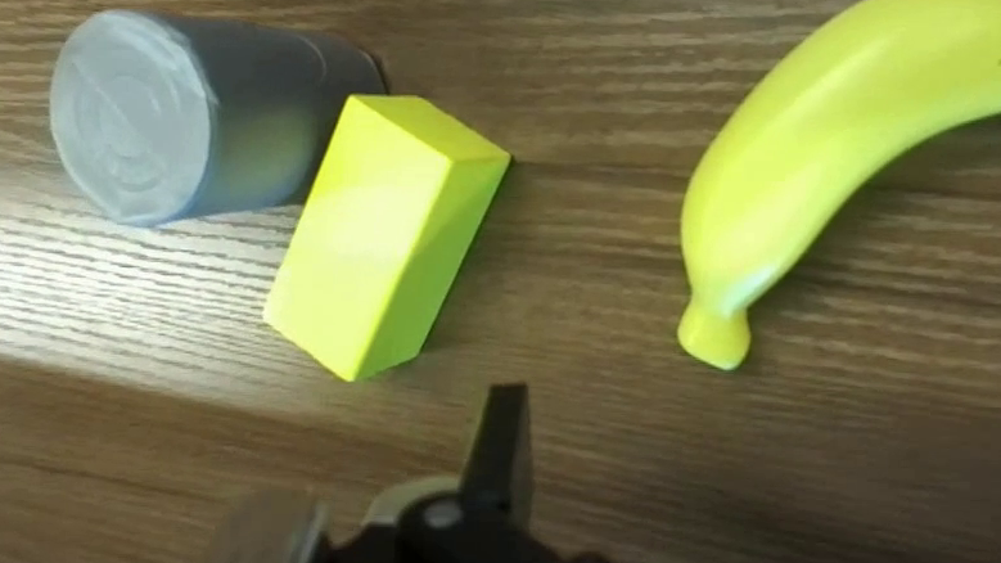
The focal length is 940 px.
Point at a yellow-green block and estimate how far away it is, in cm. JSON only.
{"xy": [411, 169], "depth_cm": 20.9}
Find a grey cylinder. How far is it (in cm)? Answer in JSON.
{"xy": [194, 100], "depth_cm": 18.6}
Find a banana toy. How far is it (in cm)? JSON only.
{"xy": [965, 46], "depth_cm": 17.0}
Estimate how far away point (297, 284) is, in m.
0.22
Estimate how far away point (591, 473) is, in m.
0.24
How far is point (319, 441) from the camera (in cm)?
27.3
